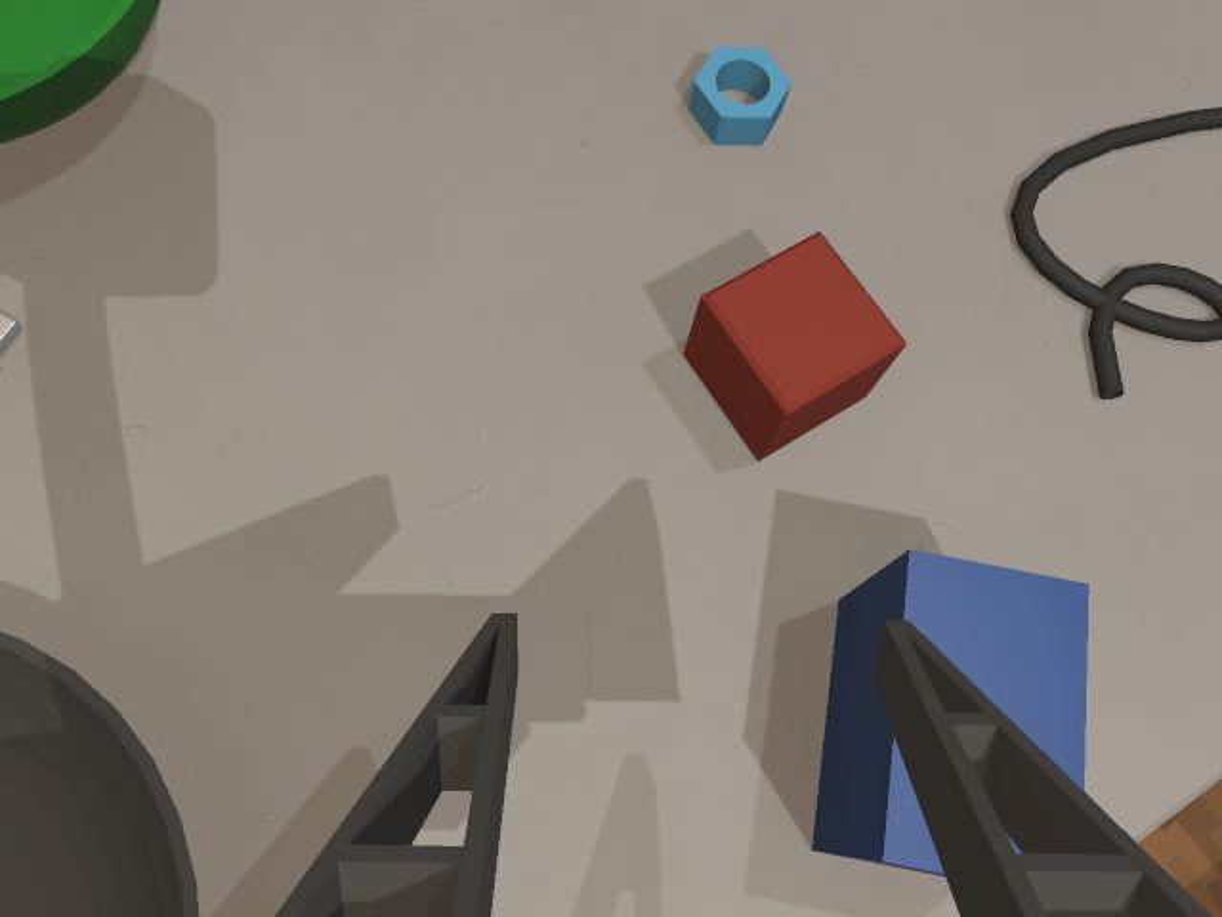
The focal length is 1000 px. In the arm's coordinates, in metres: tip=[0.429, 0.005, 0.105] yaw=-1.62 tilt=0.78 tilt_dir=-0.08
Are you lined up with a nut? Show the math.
Nut: pixel (745, 79)
Where the gripper would land if it went straight down: (644, 705)
Offset right in the picture ≈ 0.030 m
Offset up in the picture ≈ 0.191 m
Picture right, in the arm's axes = (cos(yaw), sin(yaw)) = (cos(-1.62), sin(-1.62)) = (-0.049, -0.999)
Picture up, in the arm's axes = (-sin(yaw), cos(yaw)) = (0.999, -0.049)
Move = offset right × picture right + offset up × picture up = 0.030 × (-0.049, -0.999) + 0.191 × (0.999, -0.049) = (0.189, -0.039) m
New position = tip + move = (0.429, 0.005) + (0.189, -0.039) = (0.618, -0.034) m
Length of the move = √(0.189² + (-0.039)²) = 0.193 m
Lined up (within 0.02 m)? 0.193 ≥ 0.02, so no
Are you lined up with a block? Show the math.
Block: pixel (990, 642)
Where the gripper would land if it went straight down: (644, 705)
Offset right in the picture ≈ 0.067 m
Offset up in the picture ≈ 0.009 m
Picture right, in the arm's axes = (cos(yaw), sin(yaw)) = (cos(-1.62), sin(-1.62)) = (-0.049, -0.999)
Picture up, in the arm's axes = (-sin(yaw), cos(yaw)) = (0.999, -0.049)
Move = offset right × picture right + offset up × picture up = 0.067 × (-0.049, -0.999) + 0.009 × (0.999, -0.049) = (0.006, -0.067) m
New position = tip + move = (0.429, 0.005) + (0.006, -0.067) = (0.435, -0.062) m
Length of the move = √(0.006² + (-0.067)²) = 0.067 m
Lined up (within 0.02 m)? 0.067 ≥ 0.02, so no
